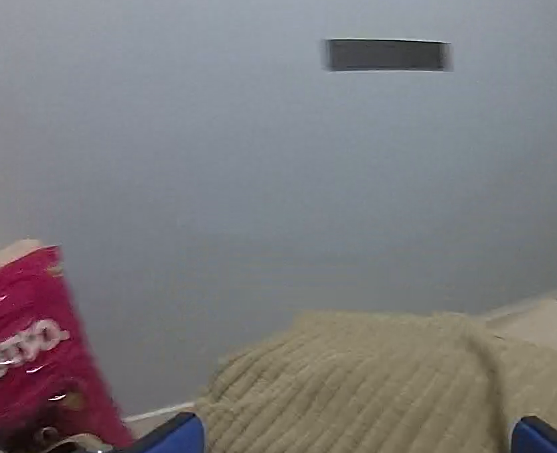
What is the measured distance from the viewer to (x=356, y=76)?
1.398m

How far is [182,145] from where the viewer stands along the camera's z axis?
129.1 cm

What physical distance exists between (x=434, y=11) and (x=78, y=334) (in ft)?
4.507

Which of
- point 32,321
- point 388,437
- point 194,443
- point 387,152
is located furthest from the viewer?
point 387,152

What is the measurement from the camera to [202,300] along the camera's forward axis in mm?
1384

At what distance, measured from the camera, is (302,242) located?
143.6 centimetres

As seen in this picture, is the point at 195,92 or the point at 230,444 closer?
the point at 230,444

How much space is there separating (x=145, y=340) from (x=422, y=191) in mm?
943

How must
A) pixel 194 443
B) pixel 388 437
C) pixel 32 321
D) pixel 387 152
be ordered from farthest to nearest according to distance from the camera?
1. pixel 387 152
2. pixel 32 321
3. pixel 388 437
4. pixel 194 443

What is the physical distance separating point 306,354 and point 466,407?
117 mm

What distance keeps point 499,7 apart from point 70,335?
64.47 inches

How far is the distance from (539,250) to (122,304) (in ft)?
4.841

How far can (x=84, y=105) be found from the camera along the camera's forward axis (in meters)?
1.193

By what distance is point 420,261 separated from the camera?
5.125ft

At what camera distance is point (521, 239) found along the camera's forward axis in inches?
66.08

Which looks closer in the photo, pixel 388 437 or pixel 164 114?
pixel 388 437

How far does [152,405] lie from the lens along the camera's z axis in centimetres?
138.7

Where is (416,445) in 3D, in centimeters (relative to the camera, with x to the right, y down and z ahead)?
(6.1, 9.8, 20.4)

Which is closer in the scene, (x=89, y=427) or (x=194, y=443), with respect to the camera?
(x=194, y=443)

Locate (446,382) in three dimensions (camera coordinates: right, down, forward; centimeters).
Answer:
(8.3, 7.6, 23.0)

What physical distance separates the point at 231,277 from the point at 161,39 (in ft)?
2.218

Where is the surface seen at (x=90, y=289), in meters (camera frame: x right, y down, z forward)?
(-0.511, 0.153, 1.284)

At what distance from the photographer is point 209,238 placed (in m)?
1.360
